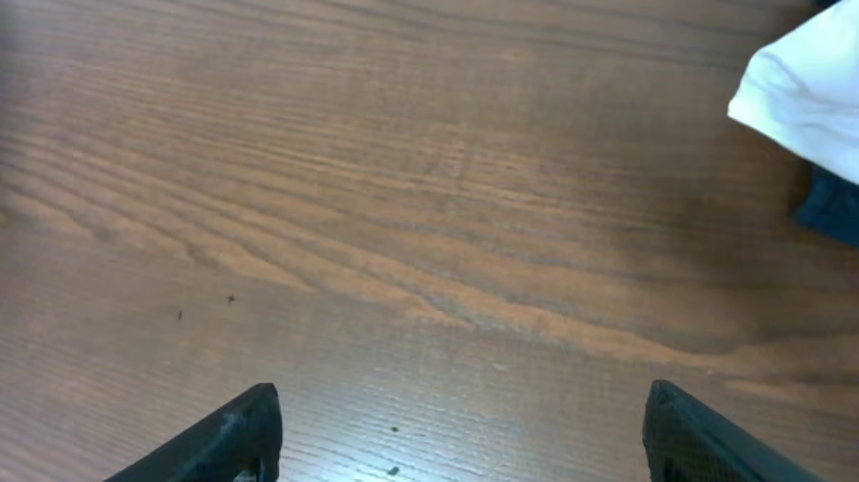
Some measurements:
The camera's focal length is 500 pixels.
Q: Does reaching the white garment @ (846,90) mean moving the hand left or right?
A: Looks like right.
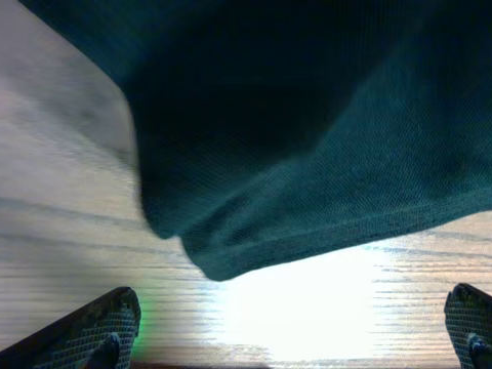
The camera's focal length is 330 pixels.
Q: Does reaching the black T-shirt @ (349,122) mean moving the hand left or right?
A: Looks like right.
